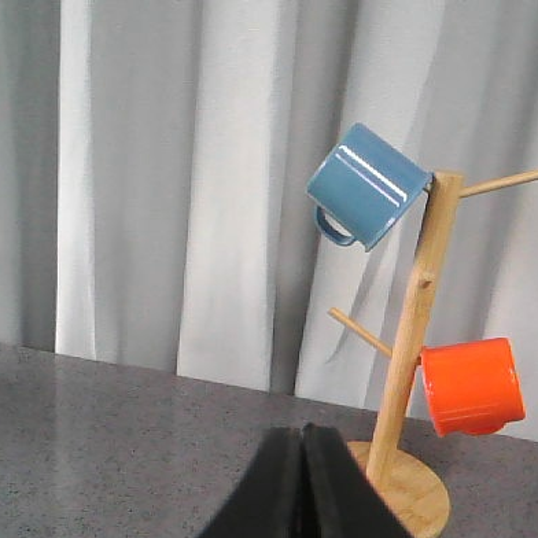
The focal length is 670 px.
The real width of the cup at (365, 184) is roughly 6.6 cm.
